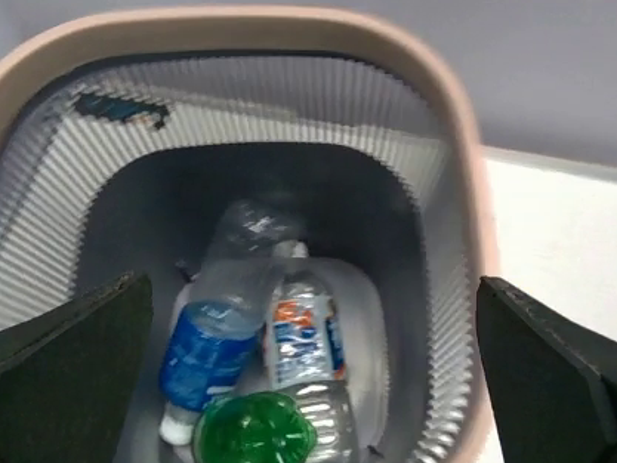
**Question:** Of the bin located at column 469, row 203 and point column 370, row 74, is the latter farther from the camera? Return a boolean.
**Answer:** True

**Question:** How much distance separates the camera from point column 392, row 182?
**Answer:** 37.9 centimetres

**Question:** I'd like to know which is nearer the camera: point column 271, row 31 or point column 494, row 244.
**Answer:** Point column 494, row 244

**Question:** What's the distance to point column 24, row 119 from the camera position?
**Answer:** 30.6 centimetres

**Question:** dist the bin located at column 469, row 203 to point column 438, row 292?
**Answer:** 6.0 centimetres

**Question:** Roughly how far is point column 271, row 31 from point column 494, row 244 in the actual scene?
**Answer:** 16.1 centimetres

